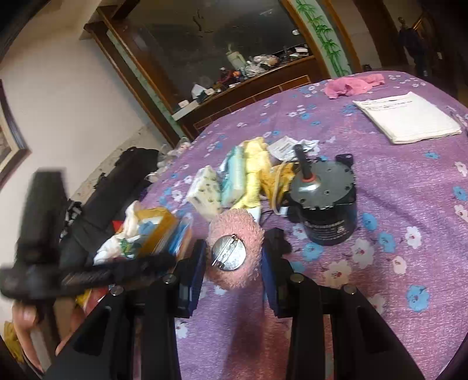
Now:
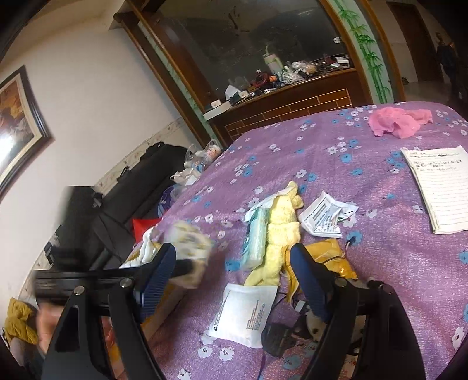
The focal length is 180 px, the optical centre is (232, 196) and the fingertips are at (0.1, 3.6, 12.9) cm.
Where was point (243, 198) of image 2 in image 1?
[217, 162]
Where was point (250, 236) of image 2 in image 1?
[229, 171]
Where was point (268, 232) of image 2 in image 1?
[246, 165]
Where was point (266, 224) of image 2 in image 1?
[243, 159]
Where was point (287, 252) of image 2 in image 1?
[261, 173]
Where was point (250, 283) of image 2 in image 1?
[236, 208]
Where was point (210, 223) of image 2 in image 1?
[189, 183]
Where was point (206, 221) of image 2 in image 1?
[186, 182]
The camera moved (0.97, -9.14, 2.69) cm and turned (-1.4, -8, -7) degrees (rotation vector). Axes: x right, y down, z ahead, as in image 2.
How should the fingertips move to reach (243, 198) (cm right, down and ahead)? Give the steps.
Match in image 1: (217, 162)
Lens distortion: small
Corrected for the turn = (217, 162) rotated by (1.4, 8, 7) degrees = (247, 157)
Shift in y = 157 − 198 = -41 px
Pixels from centre = 157 − 196 = -39 px
Depth = (focal length × move down − pixels from centre × move ahead) / shift = (180 × (-9.14) − (-39) × 2.69) / (-41) = (-1645.2 − (-104.91)) / (-41) = -1540.29 / (-41) = 37.6 cm
Right of the camera = (x − centre x) × depth / focal length = (243 − 232) × 37.6 / 180 = 2.3 cm
Down from the camera = (y − centre y) × depth / focal length = (198 − 196) × 37.6 / 180 = 0.4 cm
Offset = (right, down, depth) − fingertips = (2.3, 0.4, 37.6) − (0.1, 3.6, 12.9) = (2.2, -3.2, 24.7) cm
Between the fingers? no
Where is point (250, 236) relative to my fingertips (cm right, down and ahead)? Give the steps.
Match in image 1: (229, 171)
Lens distortion: small
Corrected for the turn = (229, 171) rotated by (1.4, 8, 7) degrees = (258, 168)
Shift in y = 168 − 236 = -68 px
Pixels from centre = 168 − 196 = -28 px
Depth = (focal length × move down − pixels from centre × move ahead) / shift = (180 × (-9.14) − (-28) × 2.69) / (-68) = (-1645.2 − (-75.32)) / (-68) = -1569.88 / (-68) = 23.1 cm
Right of the camera = (x − centre x) × depth / focal length = (250 − 232) × 23.1 / 180 = 2.3 cm
Down from the camera = (y − centre y) × depth / focal length = (236 − 196) × 23.1 / 180 = 5.1 cm
Offset = (right, down, depth) − fingertips = (2.3, 5.1, 23.1) − (0.1, 3.6, 12.9) = (2.2, 1.5, 10.2) cm
Between the fingers? no
